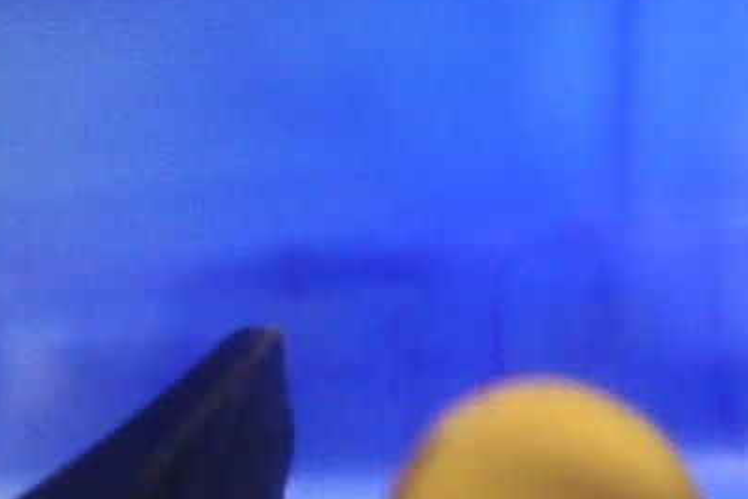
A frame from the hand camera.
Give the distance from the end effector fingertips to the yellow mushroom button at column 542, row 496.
about 0.6 inches
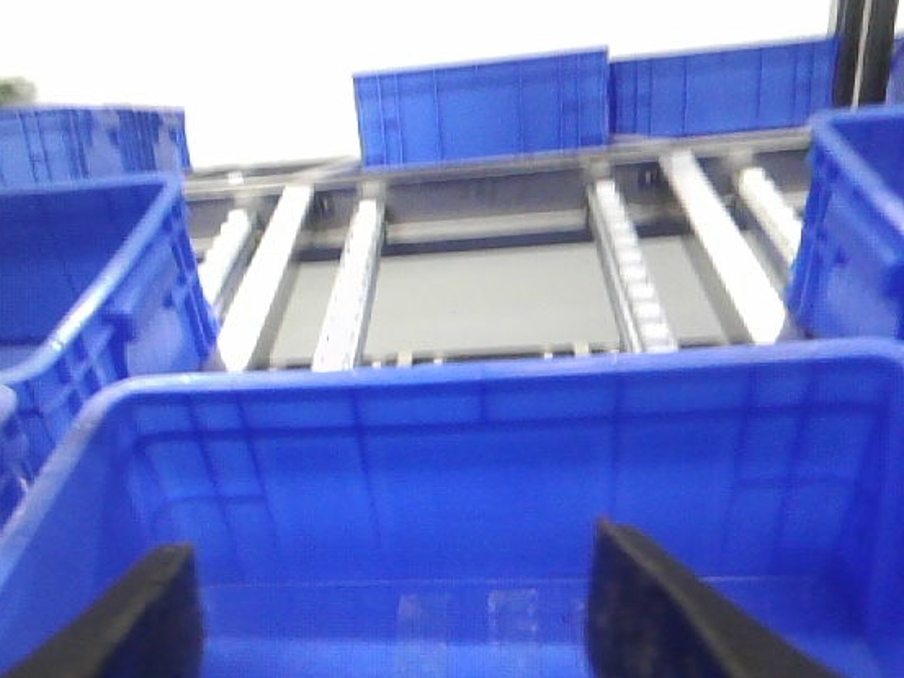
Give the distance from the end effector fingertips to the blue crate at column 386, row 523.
about 14.7 inches
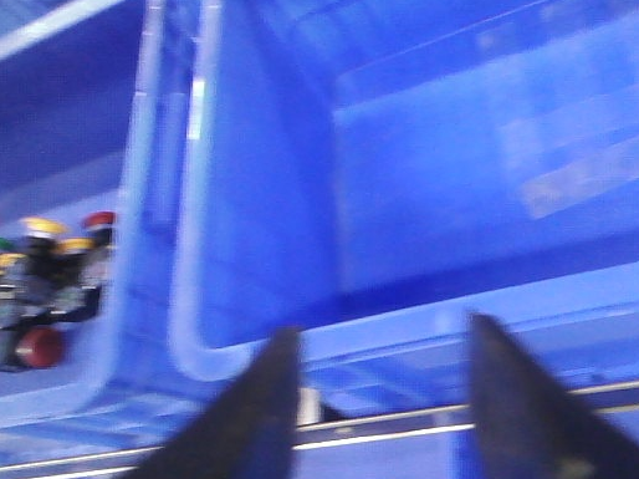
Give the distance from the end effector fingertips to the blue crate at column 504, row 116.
about 15.2 inches
